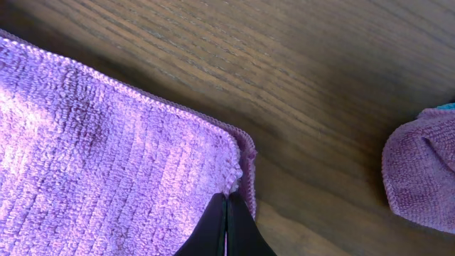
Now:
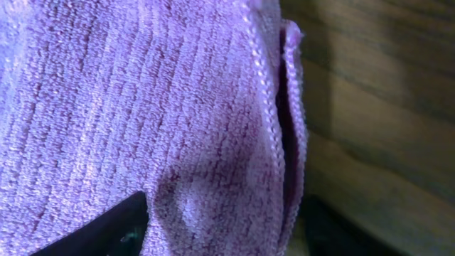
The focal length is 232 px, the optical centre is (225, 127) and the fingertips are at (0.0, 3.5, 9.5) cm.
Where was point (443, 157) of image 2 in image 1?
[328, 214]
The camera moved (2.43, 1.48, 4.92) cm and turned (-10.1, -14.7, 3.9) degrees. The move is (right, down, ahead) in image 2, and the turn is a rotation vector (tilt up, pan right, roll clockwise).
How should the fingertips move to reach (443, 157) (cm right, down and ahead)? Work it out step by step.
Same point in image 1: (328, 214)
Lens distortion: small
Without the rotation = (328, 214) rotated by (10.1, 14.7, -3.9) degrees = (408, 170)
Parallax in x = 408 - 443 = -35 px
Pixels from centre = 408 - 225 = 183 px
Depth = (focal length · move right - pixels from centre · move ahead) / parallax = (232 · 2.43 - 183 · 4.92) / (-35) = (563.76 - 900.36) / (-35) = -336.6 / (-35) = 9.6 cm
Right of the camera ≈ 9.2 cm
Down from the camera ≈ 1.3 cm
From the fingertips = (right, down, depth) - fingertips = (9.2, 1.3, 9.6) - (0.0, 3.5, 9.5) = (9.2, -2.2, 0.1) cm
Between the fingers? no
